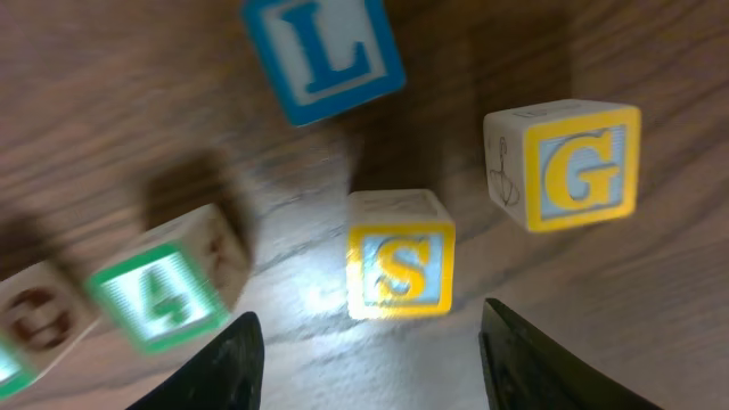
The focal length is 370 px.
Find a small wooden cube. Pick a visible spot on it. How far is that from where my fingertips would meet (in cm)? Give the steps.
Where the fingertips would meet: pixel (360, 338), depth ≈ 9.5 cm
Small wooden cube: pixel (401, 246), depth ≈ 10.2 cm
Ahead = object depth − fingertip depth = 10.2 − 9.5 = 0.7 cm
Right of the fingertips ≈ 1.1 cm
Down from the fingertips ≈ -2.3 cm
Total distance = √(ahead² + right² + down²) = √(0.7² + 1.1² + (-2.3)²) = 2.6 cm
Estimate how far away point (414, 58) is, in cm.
11.5
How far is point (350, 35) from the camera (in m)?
0.085
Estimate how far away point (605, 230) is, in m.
0.136
